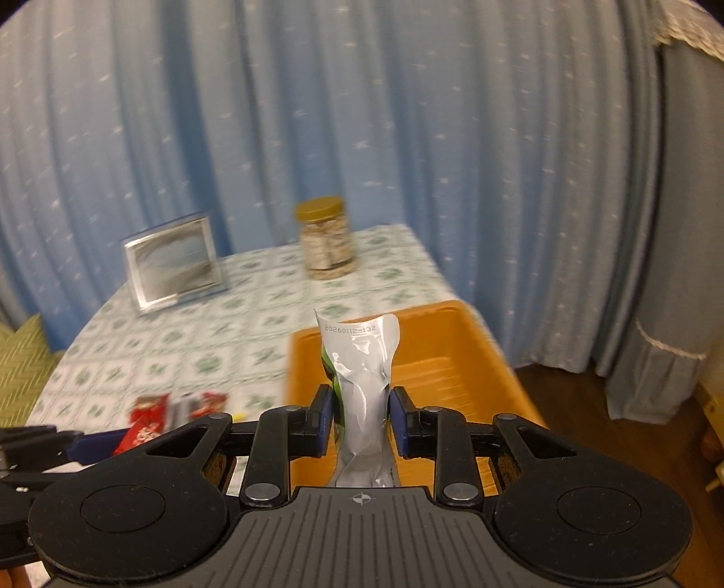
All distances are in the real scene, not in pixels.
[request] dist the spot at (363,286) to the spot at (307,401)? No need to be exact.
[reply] 12 inches.
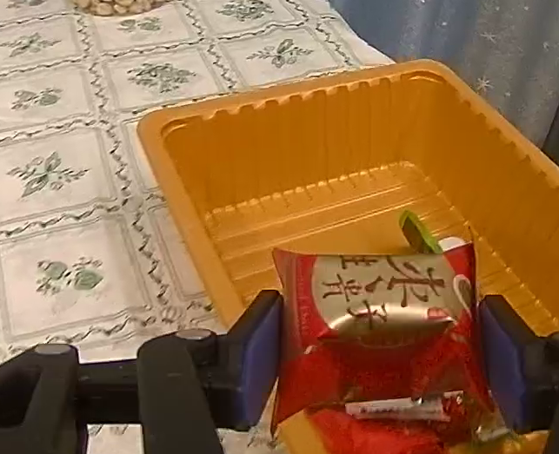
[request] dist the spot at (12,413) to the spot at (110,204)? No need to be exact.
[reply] 13 inches.
